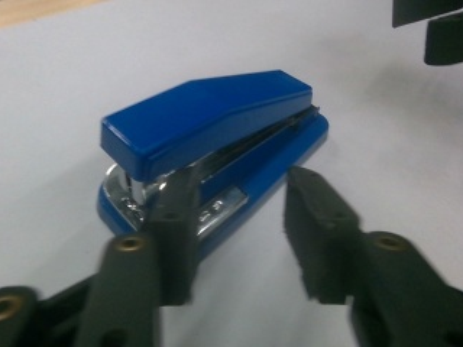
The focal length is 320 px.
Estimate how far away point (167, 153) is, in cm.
9.8
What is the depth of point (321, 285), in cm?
7.5
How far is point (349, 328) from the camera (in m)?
0.12
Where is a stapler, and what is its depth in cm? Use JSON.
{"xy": [233, 126], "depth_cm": 12.4}
